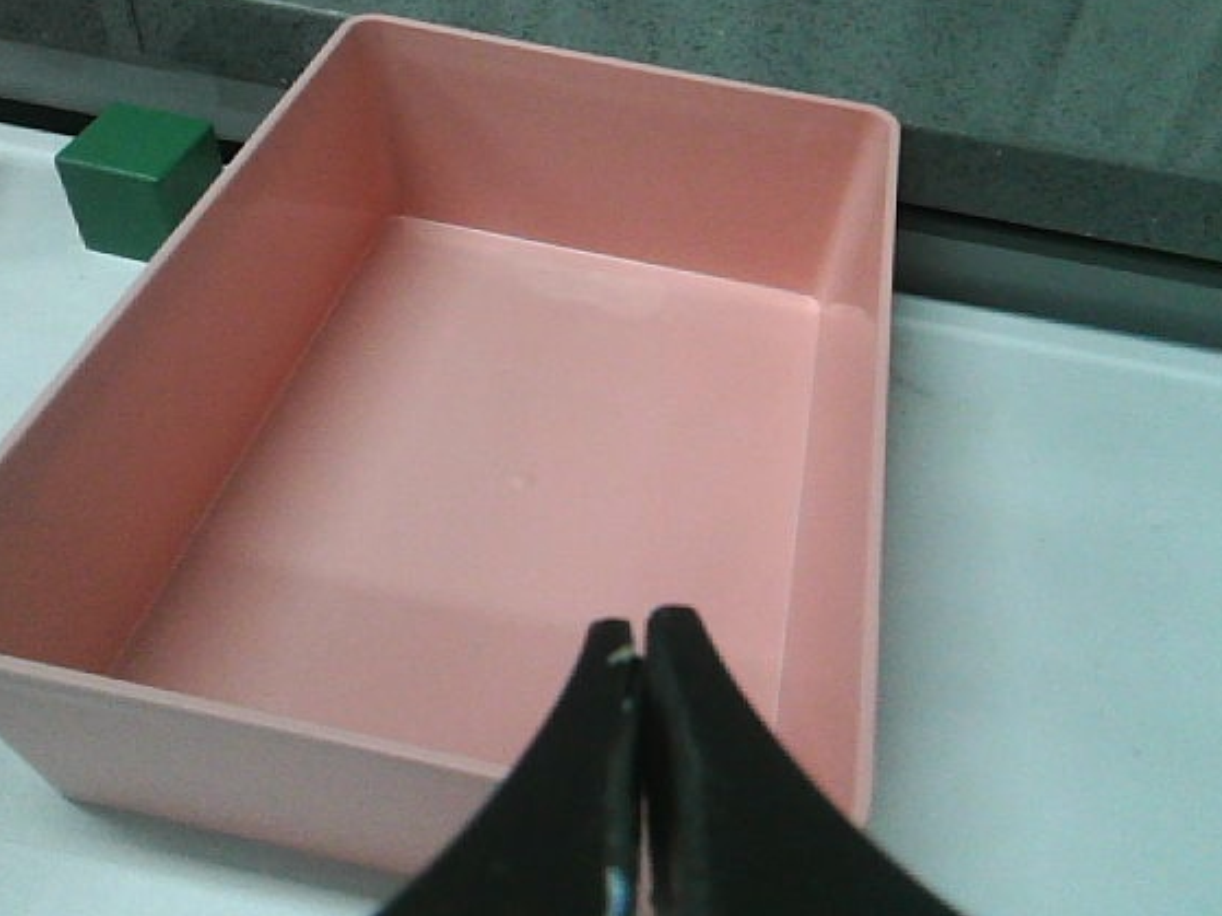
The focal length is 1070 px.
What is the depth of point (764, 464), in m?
0.449
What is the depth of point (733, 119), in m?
0.467
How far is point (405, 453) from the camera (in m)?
0.430
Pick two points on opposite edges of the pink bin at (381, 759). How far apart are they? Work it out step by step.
Physical span ≈ 24.6 cm
Edge pixels: (15, 433), (884, 468)
Apparent span = √((884 − 15)² + (468 − 433)²) = 870 px
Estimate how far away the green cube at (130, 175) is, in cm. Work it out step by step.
Physical span ≈ 7.1 cm
Edge pixels: (79, 234), (183, 116)
Apparent span = √((183 − 79)² + (234 − 116)²) = 157 px
Depth = focal length × physical span ÷ apparent span = 1070 × 7.1 ÷ 157 = 48.4 cm
